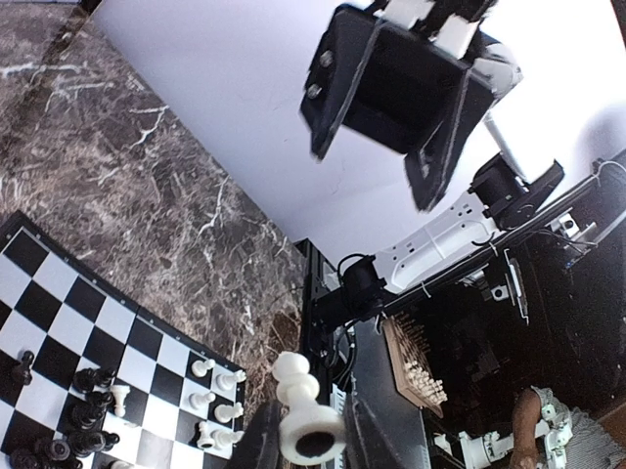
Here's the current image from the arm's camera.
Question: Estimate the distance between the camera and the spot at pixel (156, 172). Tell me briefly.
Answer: 0.427 m from the camera.

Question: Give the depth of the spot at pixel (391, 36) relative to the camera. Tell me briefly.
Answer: About 0.147 m.

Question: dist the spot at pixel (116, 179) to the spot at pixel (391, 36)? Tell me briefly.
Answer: Approximately 0.340 m.

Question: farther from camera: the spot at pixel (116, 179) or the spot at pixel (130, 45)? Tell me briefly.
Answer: The spot at pixel (130, 45) is further.

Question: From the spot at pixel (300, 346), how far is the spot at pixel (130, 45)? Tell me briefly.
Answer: Close to 0.662 m.

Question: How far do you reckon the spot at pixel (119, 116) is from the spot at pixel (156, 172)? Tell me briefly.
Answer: The distance is about 0.104 m.

